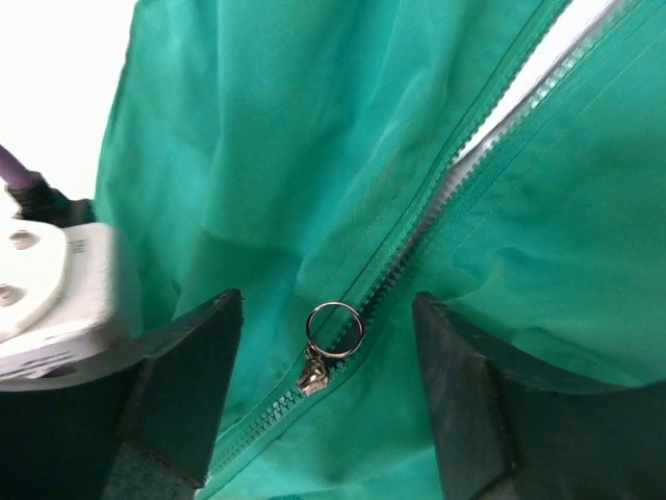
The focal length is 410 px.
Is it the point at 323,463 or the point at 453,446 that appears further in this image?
the point at 323,463

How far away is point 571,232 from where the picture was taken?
13.1 cm

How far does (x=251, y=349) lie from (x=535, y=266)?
114mm

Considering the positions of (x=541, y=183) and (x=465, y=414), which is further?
(x=541, y=183)

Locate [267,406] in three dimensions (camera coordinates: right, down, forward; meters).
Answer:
(-0.032, 0.069, 0.175)

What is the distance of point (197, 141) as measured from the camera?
0.586 feet

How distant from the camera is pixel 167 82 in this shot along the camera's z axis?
0.176 m

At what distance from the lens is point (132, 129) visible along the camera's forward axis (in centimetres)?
18.8

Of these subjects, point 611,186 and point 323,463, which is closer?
point 611,186

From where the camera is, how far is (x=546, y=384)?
0.214 ft

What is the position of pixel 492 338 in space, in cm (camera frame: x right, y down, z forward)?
(3.7, 2.2, 9.9)

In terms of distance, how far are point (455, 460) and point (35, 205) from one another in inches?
4.97

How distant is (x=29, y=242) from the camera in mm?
99

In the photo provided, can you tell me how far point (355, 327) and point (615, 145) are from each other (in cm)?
10.1

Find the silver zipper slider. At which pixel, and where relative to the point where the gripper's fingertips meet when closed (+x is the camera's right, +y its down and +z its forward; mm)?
(315, 372), offset (-4, 27, 1)

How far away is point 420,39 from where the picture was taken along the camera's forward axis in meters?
0.129

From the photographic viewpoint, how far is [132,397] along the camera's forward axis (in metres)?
0.073

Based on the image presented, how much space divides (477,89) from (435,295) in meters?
0.068
